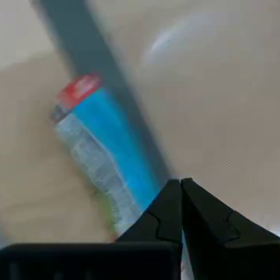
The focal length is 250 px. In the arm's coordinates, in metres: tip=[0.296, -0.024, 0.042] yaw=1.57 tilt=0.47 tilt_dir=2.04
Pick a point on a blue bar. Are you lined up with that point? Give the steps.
Blue bar: pixel (101, 152)
Where the gripper would land: (146, 168)
Offset right in the picture ≈ -0.026 m
Offset up in the picture ≈ 0.012 m
Picture right, in the arm's axes = (cos(yaw), sin(yaw)) = (cos(1.57), sin(1.57)) = (0.001, 1.000)
Picture up, in the arm's axes = (-sin(yaw), cos(yaw)) = (-1.000, 0.001)
Move = offset right × picture right + offset up × picture up = -0.026 × (0.001, 1.000) + 0.012 × (-1.000, 0.001) = (-0.012, -0.026) m
New position = tip + move = (0.296, -0.024) + (-0.012, -0.026) = (0.284, -0.050) m
Length of the move = √((-0.012)² + (-0.026)²) = 0.029 m
Lined up (within 0.02 m)? 0.029 ≥ 0.02, so no
